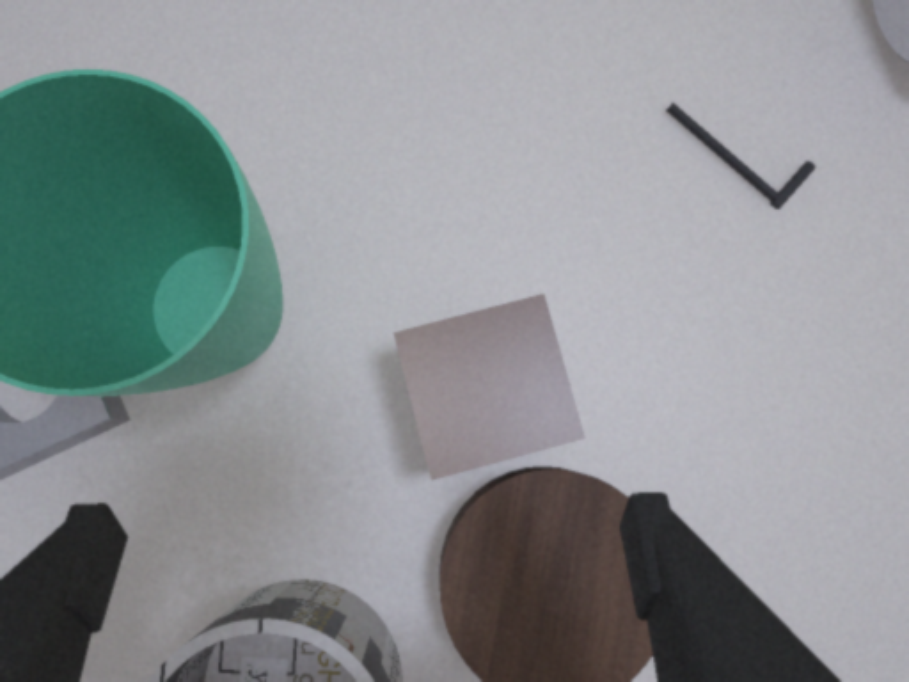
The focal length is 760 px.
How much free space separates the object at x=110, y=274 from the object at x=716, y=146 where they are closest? 12.1 cm
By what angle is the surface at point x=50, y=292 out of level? 82°
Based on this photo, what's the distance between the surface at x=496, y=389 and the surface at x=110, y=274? 10.2 cm
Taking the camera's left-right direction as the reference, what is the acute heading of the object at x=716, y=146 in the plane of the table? 42°
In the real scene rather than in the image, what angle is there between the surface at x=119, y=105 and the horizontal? 87°
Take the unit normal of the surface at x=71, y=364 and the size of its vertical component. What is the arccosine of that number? 84°
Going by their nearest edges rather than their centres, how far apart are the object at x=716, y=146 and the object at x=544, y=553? 9.5 cm
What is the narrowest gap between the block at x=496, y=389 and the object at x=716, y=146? 7.4 cm
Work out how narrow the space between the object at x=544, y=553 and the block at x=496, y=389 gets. 0.5 cm
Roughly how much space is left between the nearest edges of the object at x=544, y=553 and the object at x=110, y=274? 6.5 cm
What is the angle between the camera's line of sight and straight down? 7°
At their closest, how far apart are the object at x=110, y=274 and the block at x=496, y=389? 2.8 cm
